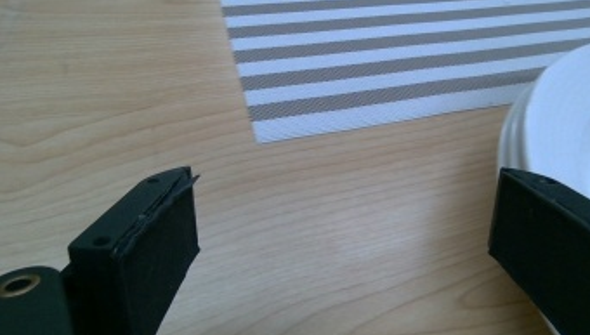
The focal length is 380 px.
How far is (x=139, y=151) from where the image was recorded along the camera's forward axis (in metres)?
0.182

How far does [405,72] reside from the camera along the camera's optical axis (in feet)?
0.754

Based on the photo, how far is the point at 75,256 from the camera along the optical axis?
0.065 m

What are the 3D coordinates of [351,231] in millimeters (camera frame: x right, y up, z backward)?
(25, -29, -168)

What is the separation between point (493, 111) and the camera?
217 millimetres

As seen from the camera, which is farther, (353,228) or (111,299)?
(353,228)

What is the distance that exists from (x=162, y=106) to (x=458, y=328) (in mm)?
174

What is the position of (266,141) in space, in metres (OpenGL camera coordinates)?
(-0.014, 0.013, -0.192)

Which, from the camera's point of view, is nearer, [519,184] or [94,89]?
[519,184]

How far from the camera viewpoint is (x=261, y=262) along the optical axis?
157 millimetres

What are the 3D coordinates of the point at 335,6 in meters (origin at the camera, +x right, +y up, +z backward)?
(0.029, 0.113, -0.263)

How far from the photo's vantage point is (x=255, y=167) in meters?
0.183

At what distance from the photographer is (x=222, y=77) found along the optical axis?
21.5 cm

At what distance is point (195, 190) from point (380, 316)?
0.318ft

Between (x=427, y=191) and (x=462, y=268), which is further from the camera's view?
(x=427, y=191)

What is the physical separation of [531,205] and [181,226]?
80mm

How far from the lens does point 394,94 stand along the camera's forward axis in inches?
8.56

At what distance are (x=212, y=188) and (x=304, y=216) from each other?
0.144ft

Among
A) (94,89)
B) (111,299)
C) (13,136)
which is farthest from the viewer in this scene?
(94,89)

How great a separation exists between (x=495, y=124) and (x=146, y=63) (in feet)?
0.663

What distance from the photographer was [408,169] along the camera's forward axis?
0.621 feet

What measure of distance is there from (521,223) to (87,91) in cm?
20.5

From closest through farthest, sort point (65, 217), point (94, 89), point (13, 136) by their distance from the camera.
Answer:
point (65, 217) < point (13, 136) < point (94, 89)
